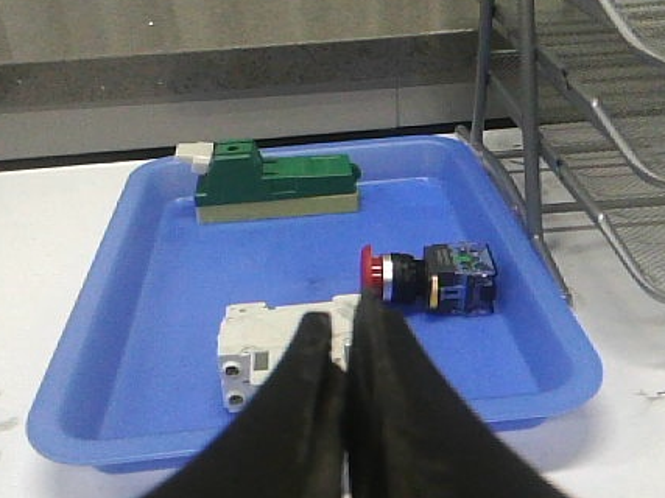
Assess if pixel (186, 466) is at a larger distance from the camera than the blue tray near (103, 366). No
Estimate depth: pixel (662, 374). The camera is 38.9 cm from pixel (662, 374).
Range to pixel (234, 89)? 65.9 cm from the camera.
Say how far the blue tray near (103, 366) is from pixel (186, 466). 34.4 cm or so.
Can you tell how far pixel (497, 301) is from the camera? I'd estimate 44.5 cm.
distance pixel (500, 458) and pixel (469, 221) 44.5 cm
For my depth test, please say which of pixel (500, 458) and pixel (469, 221) is the farther object. I think pixel (469, 221).
Could you estimate how far pixel (173, 372) is from the camera? I'd estimate 41.3 cm.
